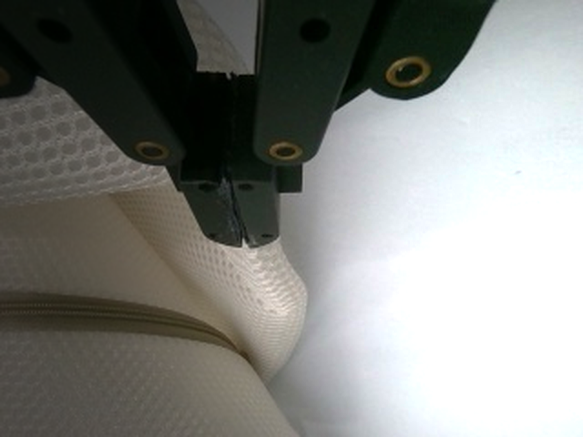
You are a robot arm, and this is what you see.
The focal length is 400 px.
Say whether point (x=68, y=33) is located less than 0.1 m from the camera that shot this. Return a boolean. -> True
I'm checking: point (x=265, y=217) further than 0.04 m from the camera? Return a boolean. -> True
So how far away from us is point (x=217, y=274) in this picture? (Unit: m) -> Somewhere near 0.18 m.
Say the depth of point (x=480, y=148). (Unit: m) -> That's 0.13 m.
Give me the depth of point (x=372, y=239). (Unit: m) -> The depth is 0.17 m.
